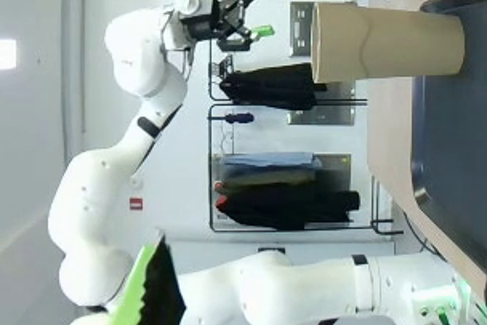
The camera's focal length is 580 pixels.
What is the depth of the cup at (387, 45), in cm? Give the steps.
True size ≈ 7.0 cm
Edges: (387, 10), (387, 77)
Size in pixels = 77 − 10 = 67 px
Depth = focal length × true size ÷ size in pixels = 580 × 7.0 ÷ 67 = 60.6 cm
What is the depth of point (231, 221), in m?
4.222
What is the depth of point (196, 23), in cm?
103.9
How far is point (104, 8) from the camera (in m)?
4.079
